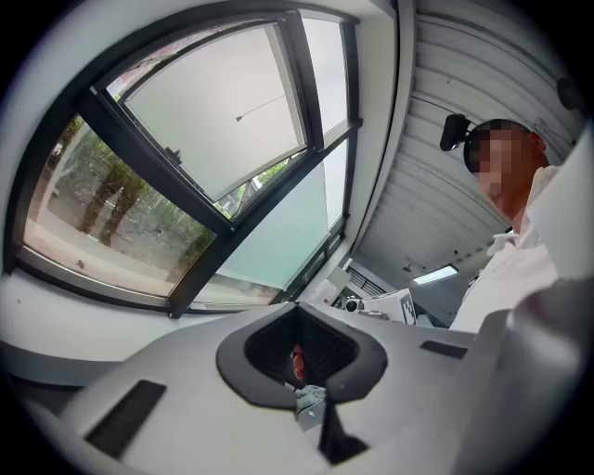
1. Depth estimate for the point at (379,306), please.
16.1cm
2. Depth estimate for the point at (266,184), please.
85.0cm
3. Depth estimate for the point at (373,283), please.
379.2cm
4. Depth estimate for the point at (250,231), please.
81.9cm
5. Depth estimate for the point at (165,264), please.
65.7cm
